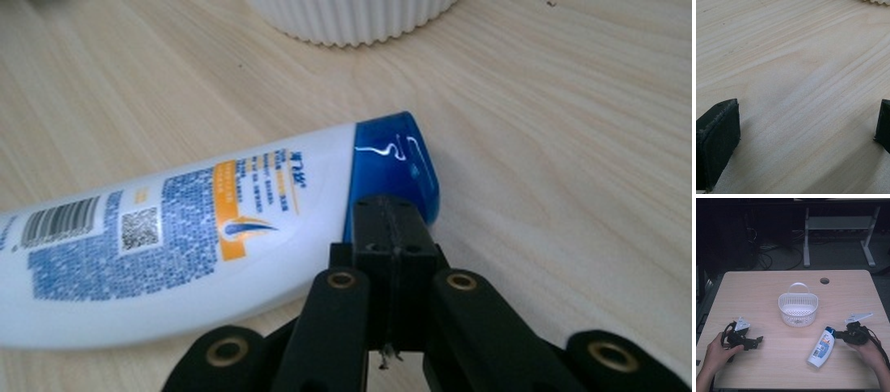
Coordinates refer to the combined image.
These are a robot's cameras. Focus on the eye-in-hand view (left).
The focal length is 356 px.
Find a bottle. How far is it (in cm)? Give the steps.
Location: (162, 245)
Edges: (193, 165), (233, 316)
Size in pixels = sqrt((233 - 193)^2 + (316 - 165)^2) = 156 px
Real size: about 5.5 cm
Depth = focal length * real size / size in pixels = 356 * 5.5 / 156 = 12.6 cm
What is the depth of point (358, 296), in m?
0.065
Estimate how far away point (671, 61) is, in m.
0.155
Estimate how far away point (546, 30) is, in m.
0.173
